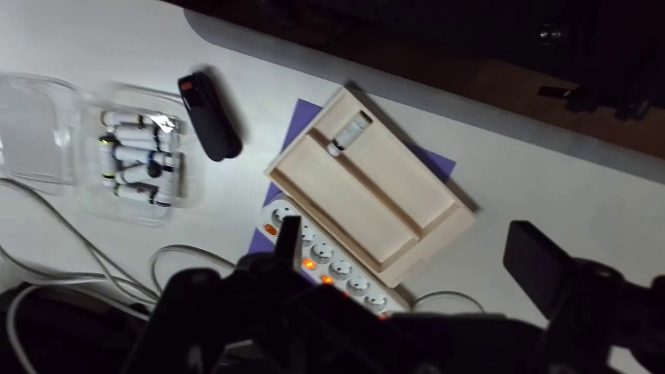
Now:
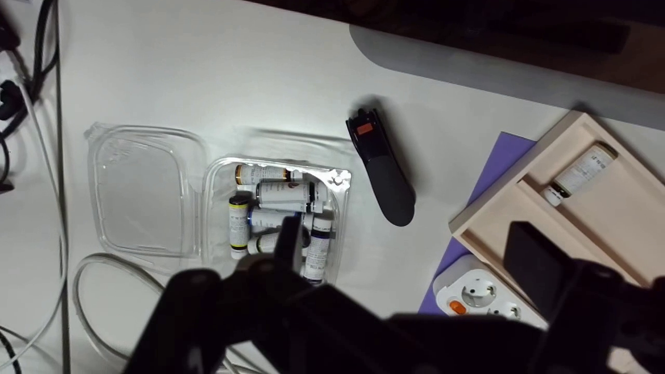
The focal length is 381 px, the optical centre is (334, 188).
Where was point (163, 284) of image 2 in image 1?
[51, 205]
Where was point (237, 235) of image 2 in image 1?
[105, 166]
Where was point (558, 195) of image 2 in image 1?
[335, 148]
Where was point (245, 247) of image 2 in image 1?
[113, 176]
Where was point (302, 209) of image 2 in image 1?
[154, 148]
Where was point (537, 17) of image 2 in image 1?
[319, 16]
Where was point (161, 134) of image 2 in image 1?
[45, 82]
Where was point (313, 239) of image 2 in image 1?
[163, 172]
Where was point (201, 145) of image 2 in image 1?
[77, 93]
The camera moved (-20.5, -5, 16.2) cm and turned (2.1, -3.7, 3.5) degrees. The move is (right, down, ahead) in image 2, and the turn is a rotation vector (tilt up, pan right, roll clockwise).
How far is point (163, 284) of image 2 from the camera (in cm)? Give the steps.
Same point in image 1: (51, 205)
Lens distortion: small
With the camera's turn undone = (51, 205) rotated by (-2.1, 3.7, -3.5) degrees = (89, 234)
Shift in x = 89 − 163 = -74 px
Pixels from centre = 89 − 334 = -245 px
Depth = (focal length × move right − pixels from centre × move ahead) ÷ shift = (381 × (-20.5) − (-245) × 16.2) ÷ (-74) = (-7810.5 − (-3969)) ÷ (-74) = -3841.5 ÷ (-74) = 51.9 cm
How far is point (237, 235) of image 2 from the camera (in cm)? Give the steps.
Same point in image 1: (105, 166)
Lens distortion: small
With the camera's turn undone = (105, 166) rotated by (-2.1, 3.7, -3.5) degrees = (137, 193)
Shift in x = 137 − 237 = -100 px
Pixels from centre = 137 − 334 = -197 px
Depth = (focal length × move right − pixels from centre × move ahead) ÷ shift = (381 × (-20.5) − (-197) × 16.2) ÷ (-100) = (-7810.5 − (-3191.4)) ÷ (-100) = -4619.1 ÷ (-100) = 46.2 cm
